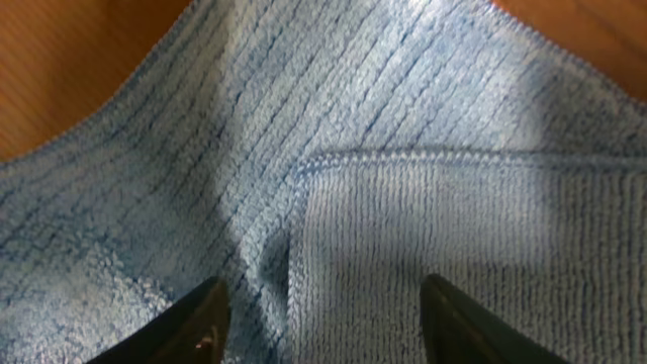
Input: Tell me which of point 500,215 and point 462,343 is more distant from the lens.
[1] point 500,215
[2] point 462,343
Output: 1
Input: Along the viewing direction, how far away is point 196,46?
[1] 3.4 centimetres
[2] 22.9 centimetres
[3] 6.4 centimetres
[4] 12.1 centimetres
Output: 4
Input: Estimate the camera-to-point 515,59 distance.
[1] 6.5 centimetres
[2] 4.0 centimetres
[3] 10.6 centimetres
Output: 3
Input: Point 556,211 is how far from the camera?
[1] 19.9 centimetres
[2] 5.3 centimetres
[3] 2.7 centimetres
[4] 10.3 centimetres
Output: 4
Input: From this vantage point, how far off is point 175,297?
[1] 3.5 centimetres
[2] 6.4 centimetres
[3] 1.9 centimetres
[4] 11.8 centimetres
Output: 4
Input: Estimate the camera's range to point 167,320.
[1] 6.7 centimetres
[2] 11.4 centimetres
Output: 1
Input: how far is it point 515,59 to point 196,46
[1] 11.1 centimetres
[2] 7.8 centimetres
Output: 1
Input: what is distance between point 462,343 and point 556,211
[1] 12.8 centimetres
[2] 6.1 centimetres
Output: 2
